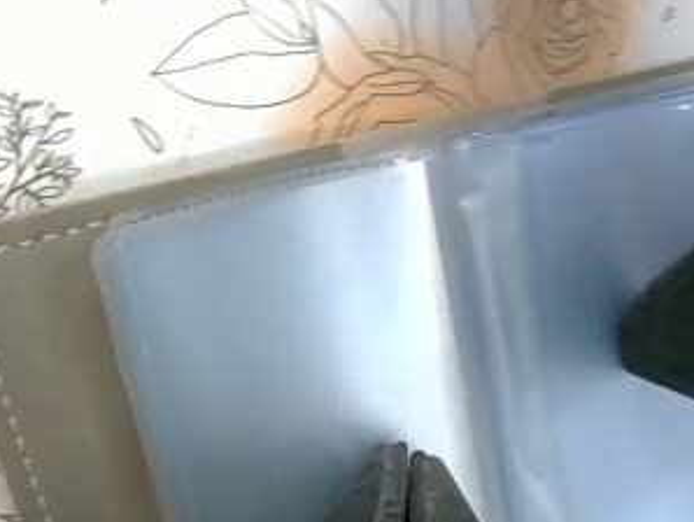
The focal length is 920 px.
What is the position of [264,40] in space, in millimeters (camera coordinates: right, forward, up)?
(-12, 142, 33)

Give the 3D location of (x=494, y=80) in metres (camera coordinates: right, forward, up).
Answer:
(0.026, 0.160, 0.031)

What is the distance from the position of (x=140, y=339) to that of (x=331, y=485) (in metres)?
0.04

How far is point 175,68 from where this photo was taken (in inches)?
5.39

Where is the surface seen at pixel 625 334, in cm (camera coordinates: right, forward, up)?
(5.1, 16.3, -1.3)

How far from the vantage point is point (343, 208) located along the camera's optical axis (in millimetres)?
145

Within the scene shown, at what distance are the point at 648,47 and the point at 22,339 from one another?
122 mm

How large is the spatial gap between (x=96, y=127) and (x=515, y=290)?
0.07 meters

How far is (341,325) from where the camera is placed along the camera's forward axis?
0.477ft

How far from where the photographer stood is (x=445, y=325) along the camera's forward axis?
0.505 ft

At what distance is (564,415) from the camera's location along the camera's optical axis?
0.16m

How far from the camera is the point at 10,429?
0.13 m

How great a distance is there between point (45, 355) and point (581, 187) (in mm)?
94

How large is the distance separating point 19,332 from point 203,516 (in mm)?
38

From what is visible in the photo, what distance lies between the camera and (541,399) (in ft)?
0.53

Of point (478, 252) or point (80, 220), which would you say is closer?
point (80, 220)

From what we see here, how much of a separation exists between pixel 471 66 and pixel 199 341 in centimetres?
6.5

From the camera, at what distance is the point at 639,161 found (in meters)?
0.17

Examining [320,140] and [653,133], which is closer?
[320,140]

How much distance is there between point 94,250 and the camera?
13.3 cm
